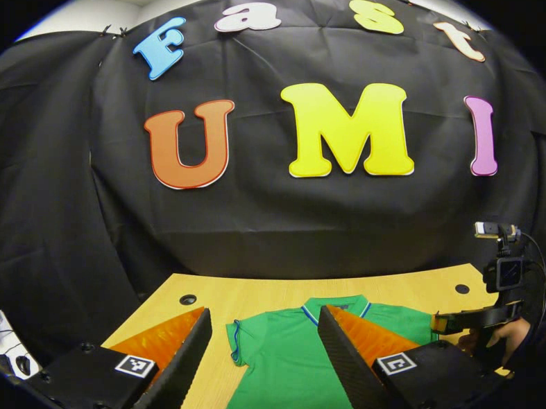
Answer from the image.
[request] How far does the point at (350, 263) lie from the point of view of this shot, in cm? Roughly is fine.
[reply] 59
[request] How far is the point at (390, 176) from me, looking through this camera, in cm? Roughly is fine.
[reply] 51
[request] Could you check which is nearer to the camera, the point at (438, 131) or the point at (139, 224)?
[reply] point at (438, 131)
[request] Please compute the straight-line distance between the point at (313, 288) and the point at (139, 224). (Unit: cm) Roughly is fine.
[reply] 61
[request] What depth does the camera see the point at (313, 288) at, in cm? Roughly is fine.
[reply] 57
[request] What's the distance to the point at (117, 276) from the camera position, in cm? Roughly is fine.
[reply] 65
